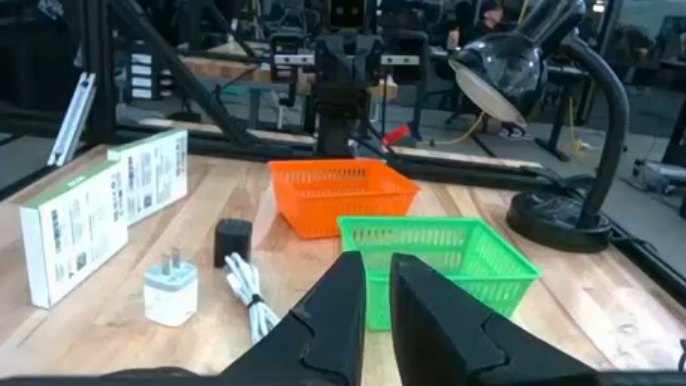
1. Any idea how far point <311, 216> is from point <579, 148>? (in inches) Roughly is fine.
Roughly 156 inches in a straight line.
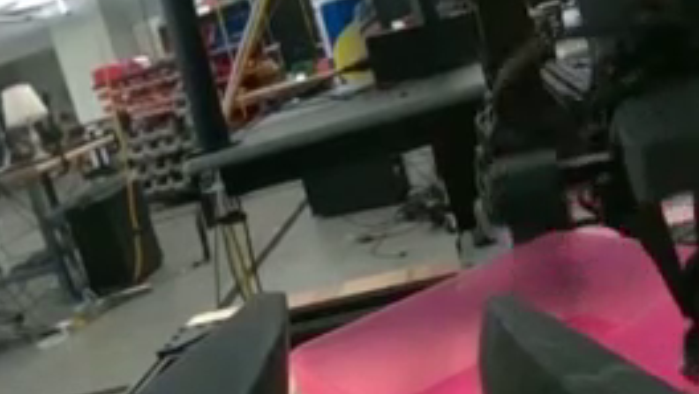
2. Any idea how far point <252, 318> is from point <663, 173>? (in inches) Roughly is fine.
Roughly 12 inches in a straight line.
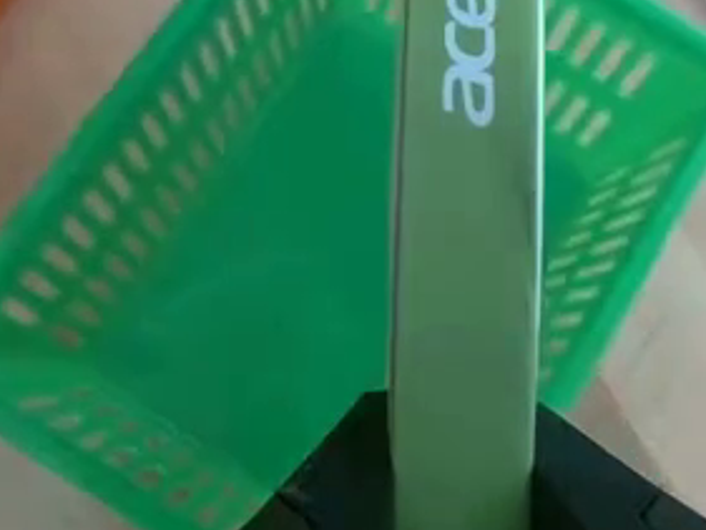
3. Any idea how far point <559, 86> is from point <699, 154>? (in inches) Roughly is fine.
Roughly 2 inches in a straight line.
